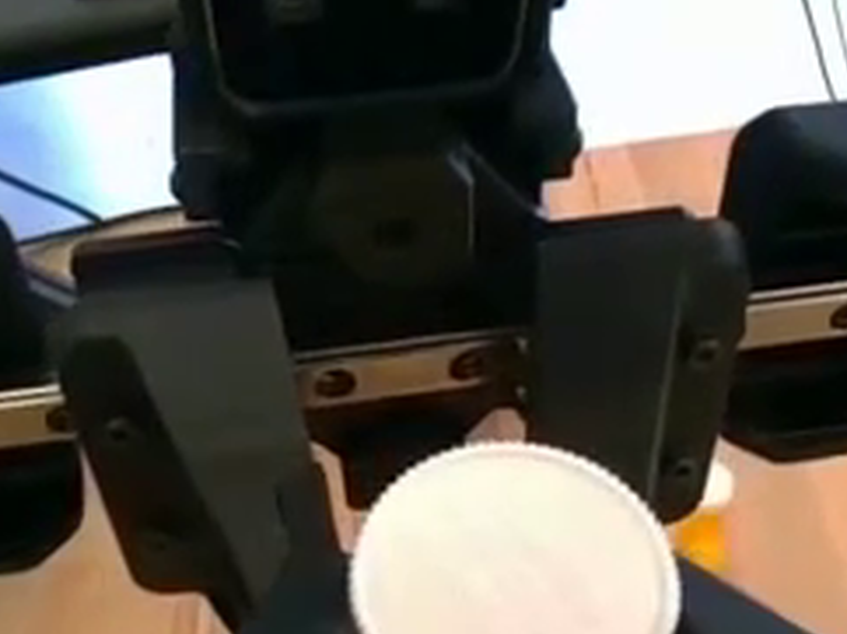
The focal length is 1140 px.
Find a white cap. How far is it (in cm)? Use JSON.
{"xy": [509, 562], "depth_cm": 8.8}
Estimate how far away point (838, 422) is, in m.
0.181
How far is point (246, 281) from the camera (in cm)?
14.8
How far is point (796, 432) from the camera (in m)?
0.182
